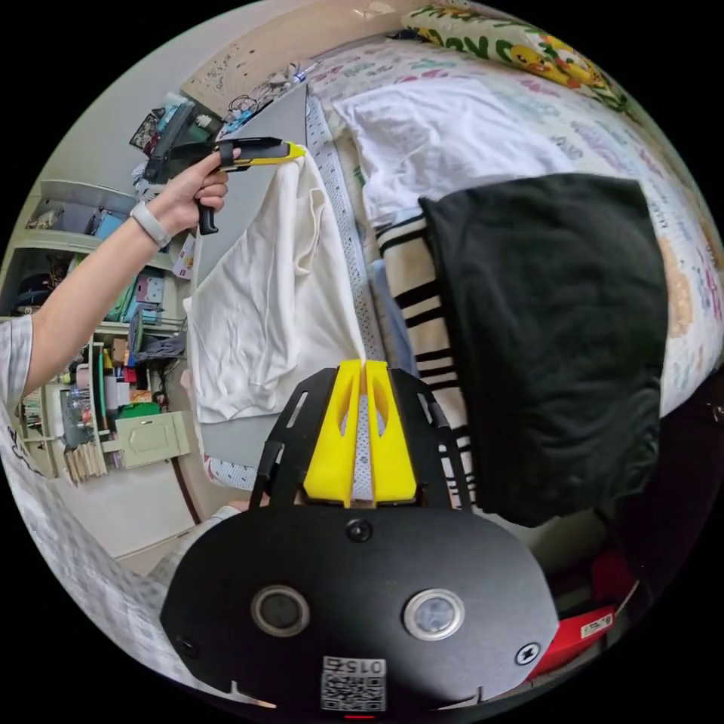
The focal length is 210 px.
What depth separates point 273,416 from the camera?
31.6cm

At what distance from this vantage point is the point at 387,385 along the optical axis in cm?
10.1

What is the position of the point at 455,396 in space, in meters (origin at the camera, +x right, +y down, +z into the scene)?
(0.084, 0.025, 0.174)

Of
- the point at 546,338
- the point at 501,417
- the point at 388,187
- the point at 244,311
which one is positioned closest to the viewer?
the point at 546,338

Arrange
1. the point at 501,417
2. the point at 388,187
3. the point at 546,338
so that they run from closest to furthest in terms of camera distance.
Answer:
the point at 546,338 < the point at 501,417 < the point at 388,187

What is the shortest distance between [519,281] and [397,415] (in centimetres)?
11.7

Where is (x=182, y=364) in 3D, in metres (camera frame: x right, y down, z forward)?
(-1.439, -0.025, 1.372)

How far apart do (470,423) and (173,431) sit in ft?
6.70

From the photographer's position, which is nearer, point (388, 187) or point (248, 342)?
point (388, 187)

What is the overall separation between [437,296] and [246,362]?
303 mm

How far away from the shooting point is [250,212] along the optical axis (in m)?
0.36

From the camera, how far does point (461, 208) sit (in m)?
0.11

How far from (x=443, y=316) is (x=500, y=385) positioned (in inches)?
2.62

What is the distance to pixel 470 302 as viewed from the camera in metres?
0.12

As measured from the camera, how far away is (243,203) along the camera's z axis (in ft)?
1.23

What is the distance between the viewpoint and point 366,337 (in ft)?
0.83

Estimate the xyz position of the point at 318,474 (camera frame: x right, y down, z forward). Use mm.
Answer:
(-13, 34, 63)

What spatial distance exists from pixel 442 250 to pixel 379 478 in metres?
0.13

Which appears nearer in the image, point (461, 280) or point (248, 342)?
point (461, 280)

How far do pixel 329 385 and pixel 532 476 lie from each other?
182mm

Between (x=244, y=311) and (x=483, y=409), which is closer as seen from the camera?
(x=483, y=409)

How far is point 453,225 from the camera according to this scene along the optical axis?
116mm

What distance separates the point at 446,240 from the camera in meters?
0.12
